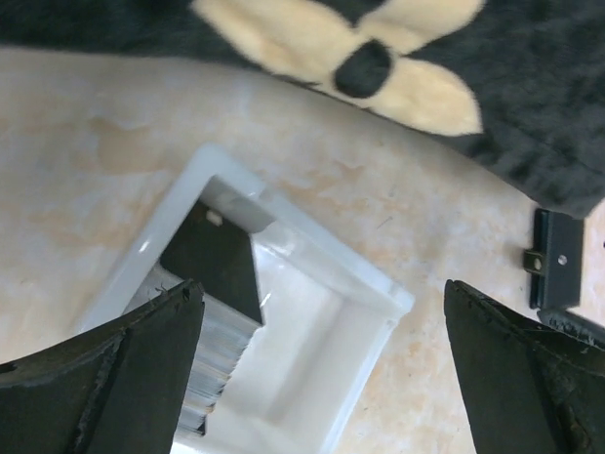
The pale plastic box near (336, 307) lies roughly 160 mm from the fingertips.
